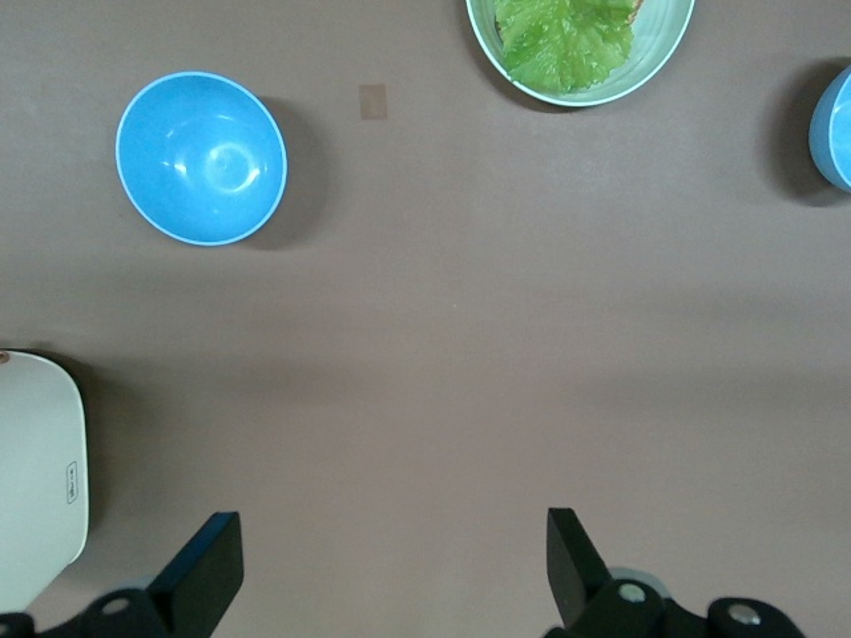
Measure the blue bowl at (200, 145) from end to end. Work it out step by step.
Actual size ≈ 13.3 cm
Edge pixels: (144, 215), (258, 101)
Size in pixels = √((258 − 144)² + (215 − 101)²) = 161 px
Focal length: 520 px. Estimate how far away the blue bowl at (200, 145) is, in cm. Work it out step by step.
Depth = focal length × actual size ÷ size in pixels = 520 × 13.3 ÷ 161 = 43.0 cm
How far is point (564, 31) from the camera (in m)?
0.423
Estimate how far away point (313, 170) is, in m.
0.471
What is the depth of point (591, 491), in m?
0.563
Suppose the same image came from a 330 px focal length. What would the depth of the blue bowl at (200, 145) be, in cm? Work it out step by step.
Depth = focal length × actual size ÷ size in pixels = 330 × 13.3 ÷ 161 = 27.3 cm
